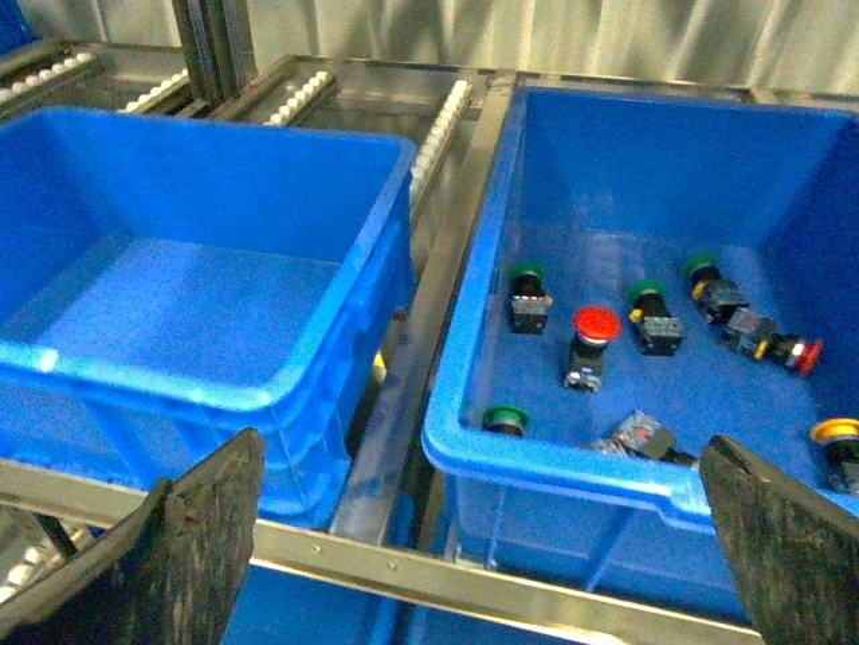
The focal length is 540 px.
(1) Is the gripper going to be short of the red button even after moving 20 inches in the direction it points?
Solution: no
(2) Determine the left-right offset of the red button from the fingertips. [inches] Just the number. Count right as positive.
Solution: +5.7
